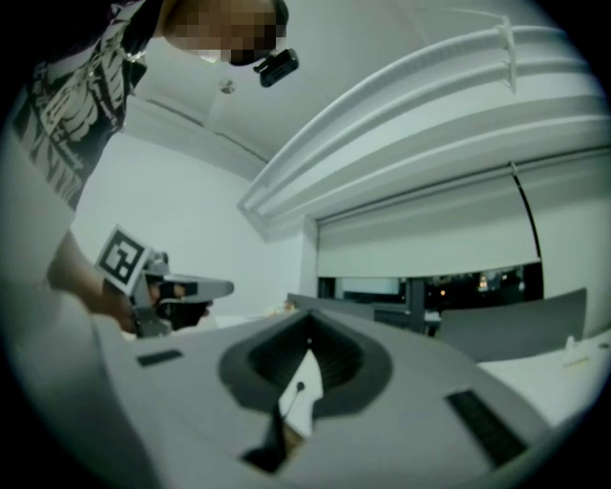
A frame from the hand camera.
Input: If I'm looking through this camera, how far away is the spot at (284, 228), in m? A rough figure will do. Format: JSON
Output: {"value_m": 1.74}
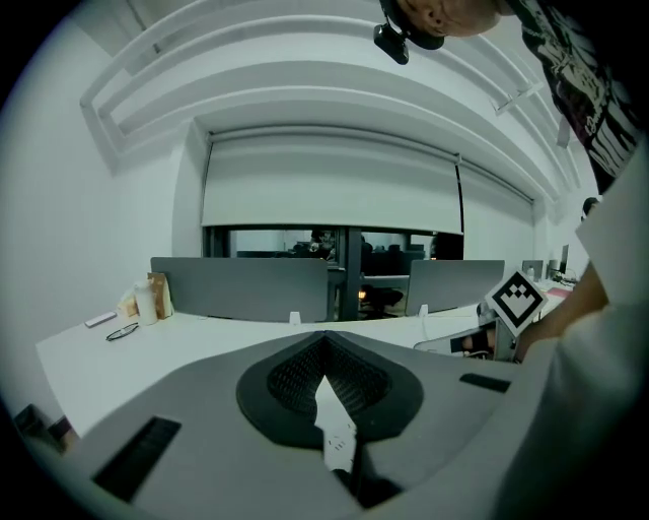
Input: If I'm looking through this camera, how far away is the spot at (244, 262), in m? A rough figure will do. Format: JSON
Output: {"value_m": 0.51}
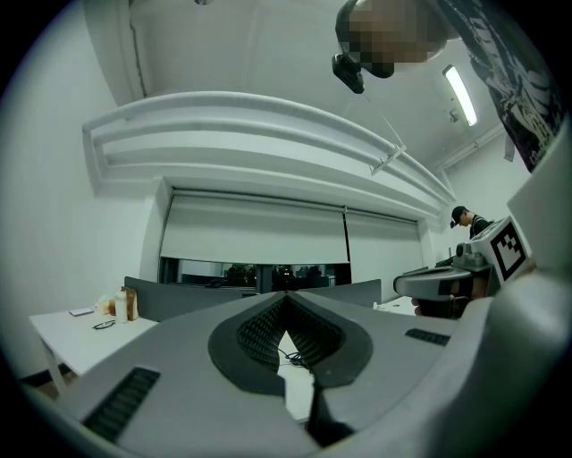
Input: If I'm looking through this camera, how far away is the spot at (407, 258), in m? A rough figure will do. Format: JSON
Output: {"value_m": 1.53}
